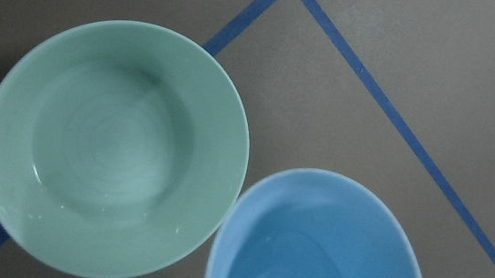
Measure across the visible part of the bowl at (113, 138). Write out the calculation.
Physical span ≈ 11.5 cm
Opposite edges: (114, 21), (114, 277)
Span in the image = 277 - 21 = 256 px
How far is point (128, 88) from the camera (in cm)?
23.3
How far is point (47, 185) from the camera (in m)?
0.212
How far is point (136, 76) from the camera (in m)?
0.232
